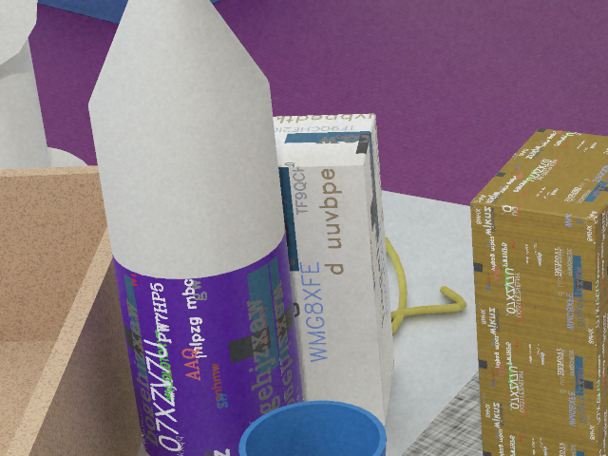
Between the spot at pixel <219, 348> and the spot at pixel <313, 103>, the one that comes first in depth is the spot at pixel <219, 348>.
Of the spot at pixel <393, 17> and the spot at pixel <542, 394>, the camera is closer to the spot at pixel <542, 394>.
The distance from the spot at pixel <313, 103> to the spot at pixel <542, 394> is 2.4 m.
The spot at pixel <481, 177> is more remote from the camera than the spot at pixel <40, 386> by 2.1 m.
The camera is separated from the spot at pixel <327, 62> by 3.4 m.
